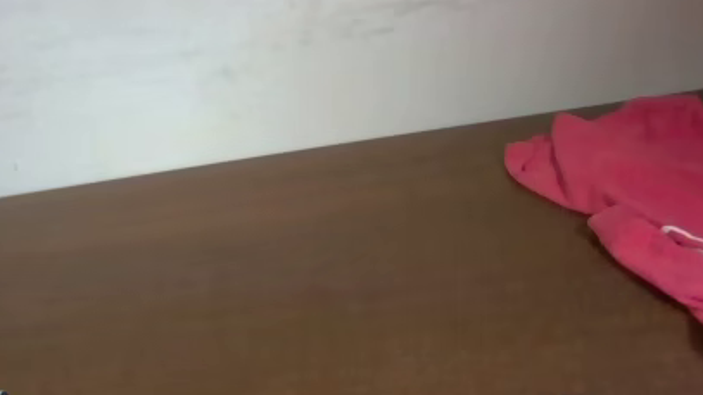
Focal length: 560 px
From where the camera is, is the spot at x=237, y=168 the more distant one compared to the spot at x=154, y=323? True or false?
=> true
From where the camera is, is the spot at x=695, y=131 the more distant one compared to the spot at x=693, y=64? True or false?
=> false
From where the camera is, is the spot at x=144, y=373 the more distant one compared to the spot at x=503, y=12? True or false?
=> false
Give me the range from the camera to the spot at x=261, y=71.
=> 23 in
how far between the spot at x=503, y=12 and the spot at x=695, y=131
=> 8 in
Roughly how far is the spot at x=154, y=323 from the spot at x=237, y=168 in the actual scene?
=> 10 in
